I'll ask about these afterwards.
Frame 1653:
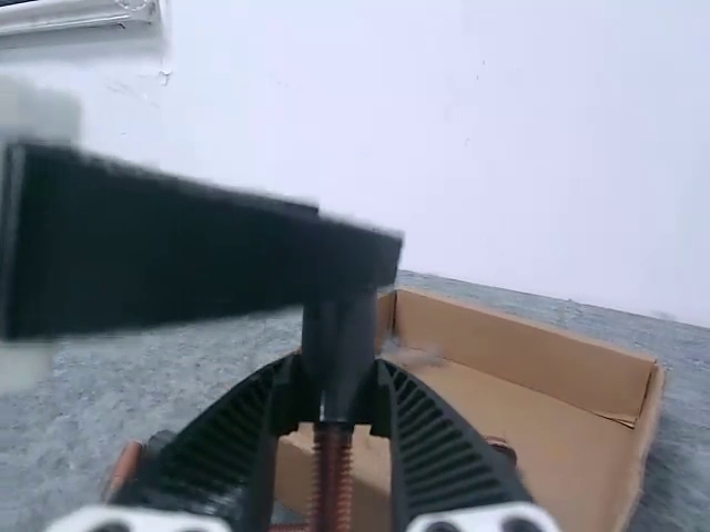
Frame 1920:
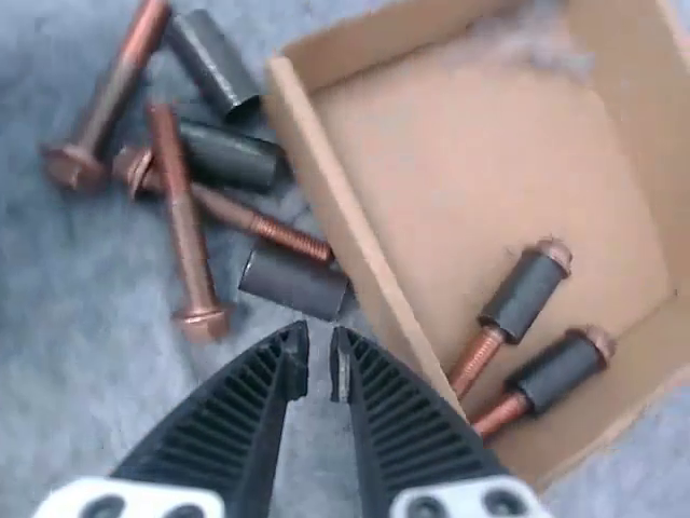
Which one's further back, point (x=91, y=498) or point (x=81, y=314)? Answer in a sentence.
Of the pair point (x=91, y=498) and point (x=81, y=314), the one farther out is point (x=81, y=314).
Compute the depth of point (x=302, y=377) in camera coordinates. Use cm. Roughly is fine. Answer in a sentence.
The distance between the lens and point (x=302, y=377) is 12 cm.
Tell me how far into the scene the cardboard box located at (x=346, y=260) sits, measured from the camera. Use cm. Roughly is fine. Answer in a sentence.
The camera sees the cardboard box located at (x=346, y=260) at a depth of 17 cm.
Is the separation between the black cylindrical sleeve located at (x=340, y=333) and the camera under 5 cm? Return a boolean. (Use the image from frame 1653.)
false
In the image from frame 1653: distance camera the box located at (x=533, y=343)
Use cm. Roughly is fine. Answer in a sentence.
The camera depth at the box located at (x=533, y=343) is 30 cm.
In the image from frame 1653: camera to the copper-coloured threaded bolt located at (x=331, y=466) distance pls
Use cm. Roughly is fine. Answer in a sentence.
From the lens, the copper-coloured threaded bolt located at (x=331, y=466) is about 11 cm away.
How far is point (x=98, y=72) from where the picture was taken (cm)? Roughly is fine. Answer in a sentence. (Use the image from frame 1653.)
Point (x=98, y=72) appears at a camera distance of 65 cm.
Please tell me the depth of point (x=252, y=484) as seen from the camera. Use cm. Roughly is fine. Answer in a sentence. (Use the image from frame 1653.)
Judging by eye, point (x=252, y=484) is 8 cm from the camera.
